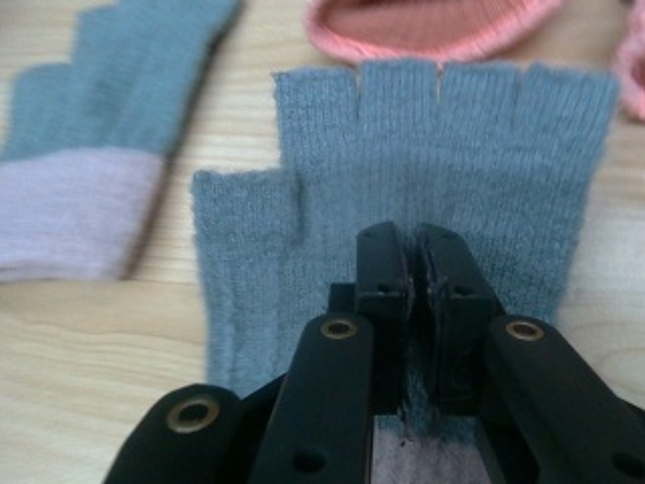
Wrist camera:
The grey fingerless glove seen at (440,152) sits 10.0cm from the camera.
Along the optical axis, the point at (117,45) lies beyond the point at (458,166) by 11.6cm.
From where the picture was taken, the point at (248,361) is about 11.9cm away.
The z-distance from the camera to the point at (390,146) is 10.4cm.
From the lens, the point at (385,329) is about 7.1cm away.
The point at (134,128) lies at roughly 18.6cm from the camera.
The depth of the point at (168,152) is 18.2cm.
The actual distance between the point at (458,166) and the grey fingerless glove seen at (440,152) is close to 0.5cm.
